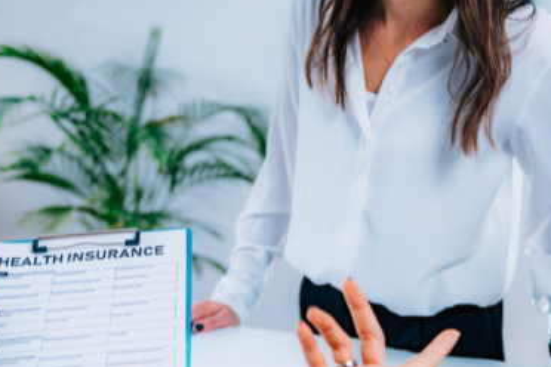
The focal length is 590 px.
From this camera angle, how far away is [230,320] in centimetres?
120

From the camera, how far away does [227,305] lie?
1.22 m

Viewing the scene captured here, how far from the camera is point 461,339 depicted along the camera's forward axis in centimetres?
127

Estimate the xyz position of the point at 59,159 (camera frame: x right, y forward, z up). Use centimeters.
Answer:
(-93, 253, 10)

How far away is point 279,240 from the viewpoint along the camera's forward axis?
1.44 m

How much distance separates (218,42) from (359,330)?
1918mm

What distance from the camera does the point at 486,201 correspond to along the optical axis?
3.99ft

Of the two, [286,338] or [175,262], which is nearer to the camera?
[175,262]

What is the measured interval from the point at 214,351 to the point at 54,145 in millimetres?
1843

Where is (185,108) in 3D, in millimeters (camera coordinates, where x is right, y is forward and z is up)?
(-366, 2416, 303)

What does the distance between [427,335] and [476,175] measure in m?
0.35

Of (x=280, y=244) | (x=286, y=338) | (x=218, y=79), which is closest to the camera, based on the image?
(x=286, y=338)

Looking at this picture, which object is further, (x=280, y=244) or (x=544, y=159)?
(x=280, y=244)

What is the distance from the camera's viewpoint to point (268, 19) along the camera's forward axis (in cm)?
235

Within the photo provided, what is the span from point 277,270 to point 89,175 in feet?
2.75

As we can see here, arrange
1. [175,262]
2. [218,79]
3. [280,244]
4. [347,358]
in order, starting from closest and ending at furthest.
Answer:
[347,358] → [175,262] → [280,244] → [218,79]

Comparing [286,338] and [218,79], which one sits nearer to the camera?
[286,338]

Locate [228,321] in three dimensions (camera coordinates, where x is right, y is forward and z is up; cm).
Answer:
(-10, 119, -28)

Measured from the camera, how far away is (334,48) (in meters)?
1.27

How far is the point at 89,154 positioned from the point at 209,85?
22.7 inches

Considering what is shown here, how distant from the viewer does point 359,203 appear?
1.23 m

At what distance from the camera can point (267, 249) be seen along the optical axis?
1.38 m

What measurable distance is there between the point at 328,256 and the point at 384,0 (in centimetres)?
56
